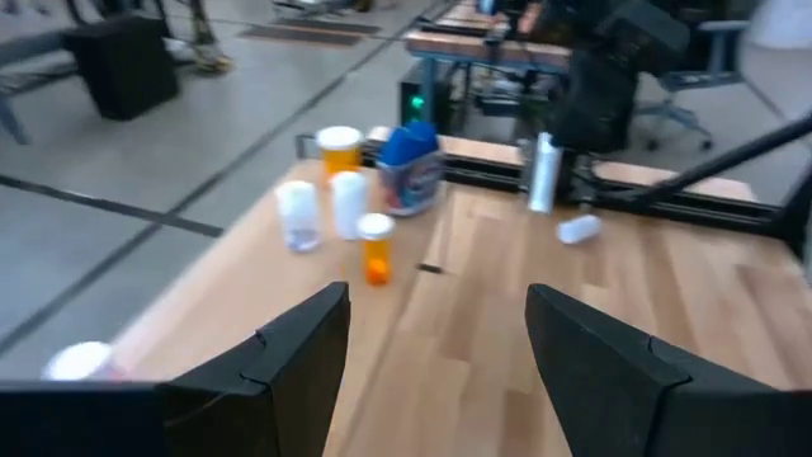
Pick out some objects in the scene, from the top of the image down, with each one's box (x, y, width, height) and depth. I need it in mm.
1. black box: [65, 15, 114, 106], 2883 mm
2. black box: [400, 61, 54, 72], 2207 mm
3. blue and white container: [377, 122, 66, 95], 401 mm
4. orange pill bottle: [316, 126, 47, 56], 438 mm
5. white bottle: [331, 171, 37, 69], 381 mm
6. white bottle: [275, 180, 45, 73], 369 mm
7. orange pill bottle: [358, 213, 37, 73], 327 mm
8. white bottle: [557, 215, 44, 30], 635 mm

